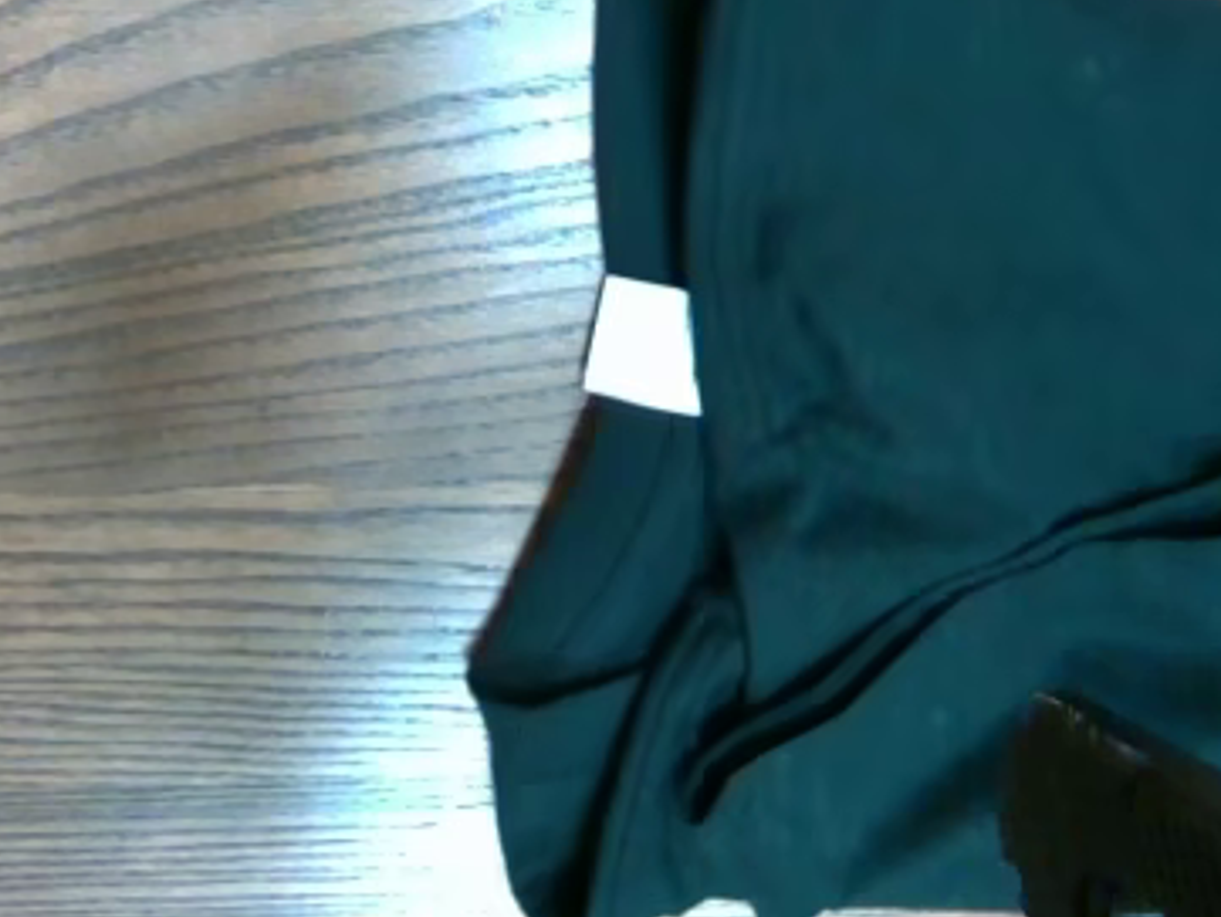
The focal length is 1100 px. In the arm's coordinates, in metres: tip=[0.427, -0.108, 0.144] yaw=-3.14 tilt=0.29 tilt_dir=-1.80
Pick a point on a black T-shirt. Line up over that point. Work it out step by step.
Black T-shirt: pixel (1100, 231)
Where the gripper would land: (439, 377)
Gap right in the image ≈ 0.144 m
Gap up in the image ≈ 0.035 m
Image right, in the arm's axes = (cos(yaw), sin(yaw)) = (cos(-3.14), sin(-3.14)) = (-1.000, -0.002)
Image up, in the arm's axes = (-sin(yaw), cos(yaw)) = (0.002, -1.000)
Move = gap right * image right + gap up * image up = 0.144 * (-1.000, -0.002) + 0.035 * (0.002, -1.000) = (-0.144, -0.035) m
Goal = tip + move = (0.427, -0.108) + (-0.144, -0.035) = (0.283, -0.143) m
Distance to move = sqrt((-0.144)^2 + (-0.035)^2) = 0.148 m
Lined up before moving (within 0.02 m)? 0.148 >= 0.02, so no
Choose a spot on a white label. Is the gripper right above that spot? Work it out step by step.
White label: pixel (640, 373)
Where the gripper would land: (439, 377)
Gap right in the image ≈ 0.045 m
Gap up in the image ≈ 0.002 m
Image right, in the arm's axes = (cos(yaw), sin(yaw)) = (cos(-3.14), sin(-3.14)) = (-1.000, -0.002)
Image up, in the arm's axes = (-sin(yaw), cos(yaw)) = (0.002, -1.000)
Move = gap right * image right + gap up * image up = 0.045 * (-1.000, -0.002) + 0.002 * (0.002, -1.000) = (-0.045, -0.002) m
Goal = tip + move = (0.427, -0.108) + (-0.045, -0.002) = (0.382, -0.110) m
Distance to move = sqrt((-0.045)^2 + (-0.002)^2) = 0.045 m
Lined up (within 0.02 m)? 0.045 >= 0.02, so no
